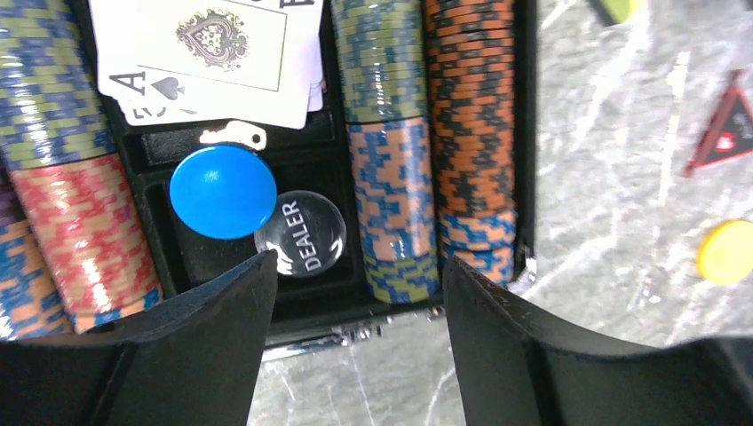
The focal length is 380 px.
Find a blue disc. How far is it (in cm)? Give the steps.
Pixel: (223, 188)
Edges: (170, 192), (276, 192)
Size in the image = 276 - 170 = 106 px
True size ≈ 4.9 cm
Distance = focal length × true size / size in the image = 380 × 4.9 / 106 = 17.6 cm
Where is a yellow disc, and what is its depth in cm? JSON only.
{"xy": [725, 255], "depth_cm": 28.8}
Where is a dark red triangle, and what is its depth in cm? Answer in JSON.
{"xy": [725, 144], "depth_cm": 25.6}
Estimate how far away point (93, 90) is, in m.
0.16
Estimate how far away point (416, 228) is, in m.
0.19
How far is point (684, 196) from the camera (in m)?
0.27
